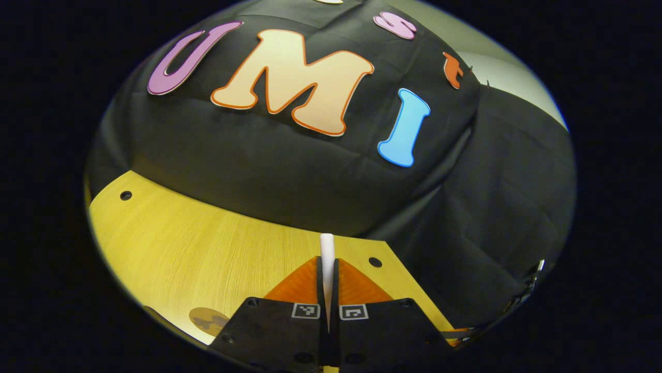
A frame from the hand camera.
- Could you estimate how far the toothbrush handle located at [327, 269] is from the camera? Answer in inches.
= 4.8
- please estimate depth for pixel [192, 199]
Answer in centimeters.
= 42.2
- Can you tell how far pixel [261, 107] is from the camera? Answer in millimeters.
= 355
